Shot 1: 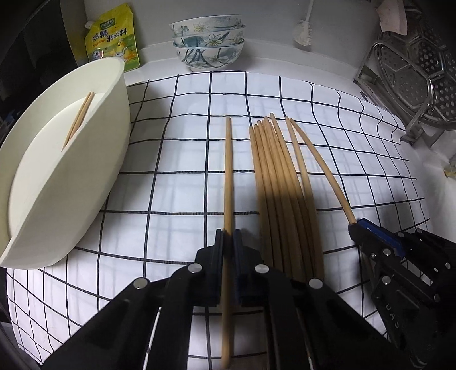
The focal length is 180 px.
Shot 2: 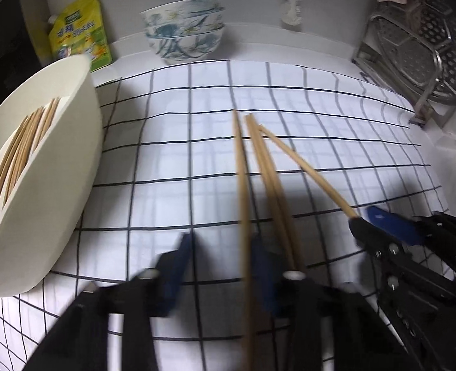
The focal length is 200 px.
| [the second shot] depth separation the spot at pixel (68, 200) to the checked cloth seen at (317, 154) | 7.0 cm |
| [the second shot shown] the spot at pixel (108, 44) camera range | 24.9 cm |
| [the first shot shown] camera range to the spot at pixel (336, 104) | 19.8 cm |
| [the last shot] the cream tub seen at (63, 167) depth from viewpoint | 8.6 cm |
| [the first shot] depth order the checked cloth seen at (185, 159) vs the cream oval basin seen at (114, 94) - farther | the checked cloth |
